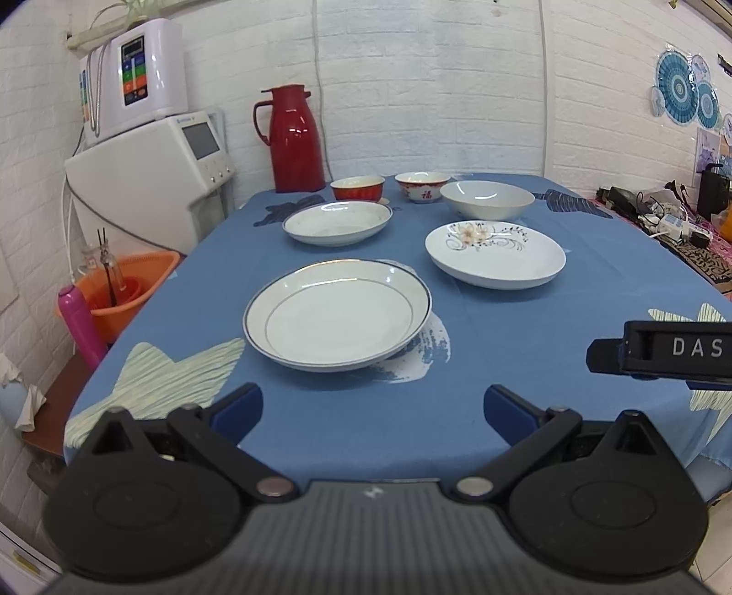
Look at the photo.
### If I'm looking through this camera, how far away is the spot at (643,250)? Give it in centimeters.
44.9 centimeters.

### Which is farther out, the spot at (250,100) or the spot at (573,310)?
The spot at (250,100).

### Depth to the spot at (182,89), please. Give it in centimeters.
64.7 centimeters.

### Find the depth of the spot at (328,239). Give it in centimeters.
46.6 centimeters.

### distance camera the spot at (416,105)
Give it in centimeters.
82.6 centimeters.

